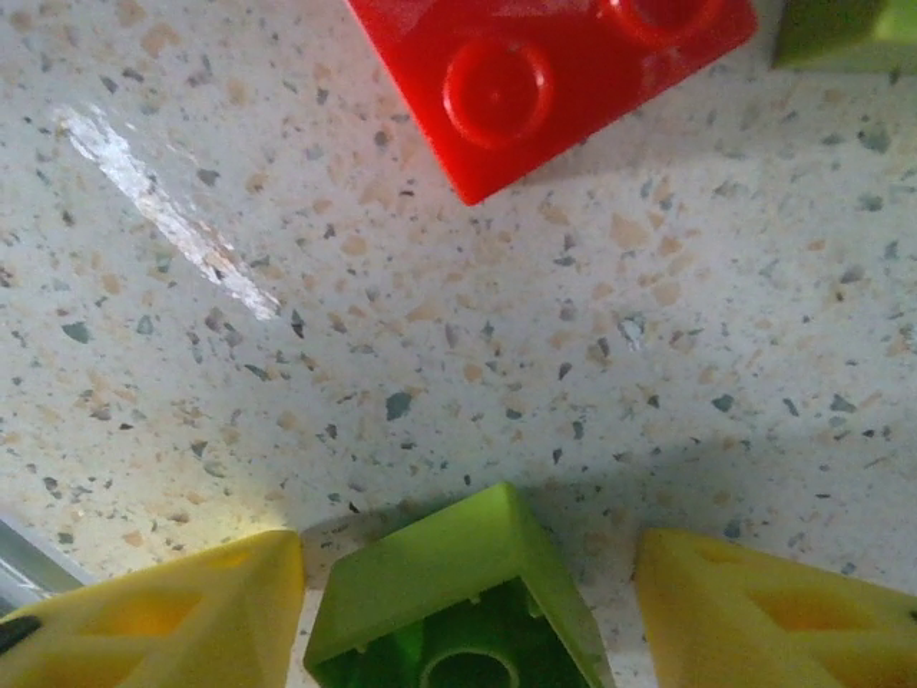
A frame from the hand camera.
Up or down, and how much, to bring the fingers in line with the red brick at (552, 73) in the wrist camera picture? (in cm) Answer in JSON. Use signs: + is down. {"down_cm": -7.2}
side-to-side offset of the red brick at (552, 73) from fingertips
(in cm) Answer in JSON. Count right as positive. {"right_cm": 0.7}
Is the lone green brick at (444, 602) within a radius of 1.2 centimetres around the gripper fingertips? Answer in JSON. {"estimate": false}
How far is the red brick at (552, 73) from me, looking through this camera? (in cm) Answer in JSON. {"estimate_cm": 5.0}
